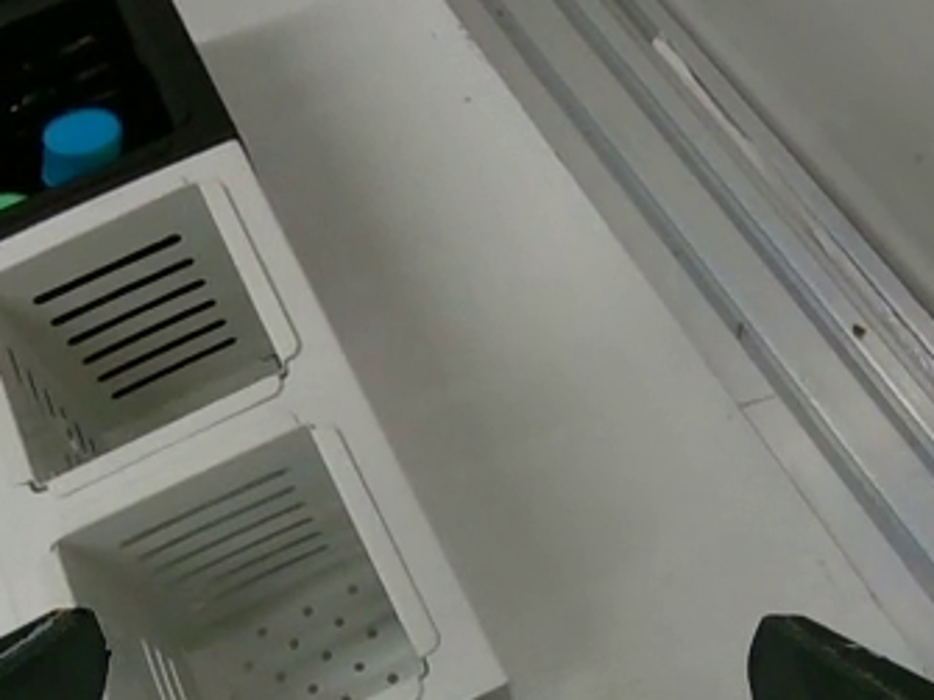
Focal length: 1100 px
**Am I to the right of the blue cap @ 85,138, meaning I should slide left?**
Yes

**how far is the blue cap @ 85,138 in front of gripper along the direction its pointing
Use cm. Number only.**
23.3

